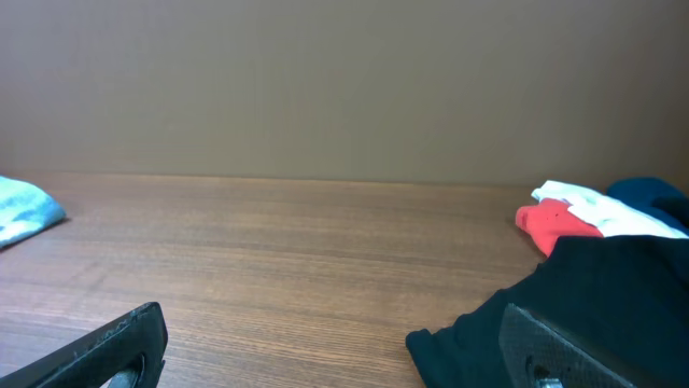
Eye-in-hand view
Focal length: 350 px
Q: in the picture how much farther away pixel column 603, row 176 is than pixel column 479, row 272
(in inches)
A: Pixel column 603, row 176 sits 6.5 inches further back.
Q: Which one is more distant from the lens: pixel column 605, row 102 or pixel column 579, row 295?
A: Pixel column 605, row 102.
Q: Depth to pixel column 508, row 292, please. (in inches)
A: The camera is 14.1 inches from pixel column 508, row 292.
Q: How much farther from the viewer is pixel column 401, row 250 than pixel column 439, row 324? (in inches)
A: Roughly 4.3 inches.
